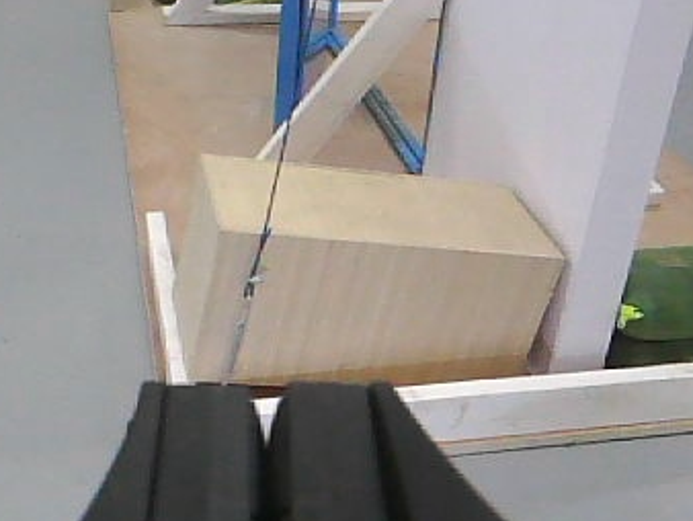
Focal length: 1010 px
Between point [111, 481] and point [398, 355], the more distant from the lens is point [398, 355].
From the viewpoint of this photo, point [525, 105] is 5.1 ft away.
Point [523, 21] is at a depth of 5.0 ft.
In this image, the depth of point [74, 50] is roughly 8.7 ft.
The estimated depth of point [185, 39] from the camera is 9.0 ft.
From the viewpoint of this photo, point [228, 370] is 4.6 ft away.
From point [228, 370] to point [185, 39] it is 5.1 ft.
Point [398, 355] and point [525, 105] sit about 1.4 ft from each other.
